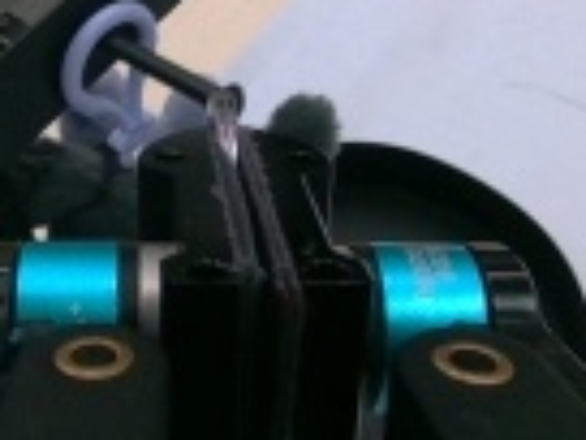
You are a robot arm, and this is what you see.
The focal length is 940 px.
- I want the one farther from the camera, the point at (x=118, y=131) or the black peg at (x=170, y=66).
- The point at (x=118, y=131)
- Checking: how far is the point at (x=501, y=209) from my camera right now in centimeters?
- ~35.6 centimetres
- How far away from the viewer does the point at (x=45, y=260) sit in centimeters?
- ~8.8 centimetres
- What distance separates the point at (x=308, y=66) from the camera in centimeters?
- ~43.0 centimetres
- Compare the depth of the point at (x=484, y=364) and the point at (x=540, y=166). Which is farther?
- The point at (x=540, y=166)
- The point at (x=312, y=291) is how far from the camera in centimeters?
- ~8.4 centimetres
- Based on this photo, what's the distance between the point at (x=45, y=260) and the black peg at (x=170, y=66) in centimeters?
- ~10.8 centimetres
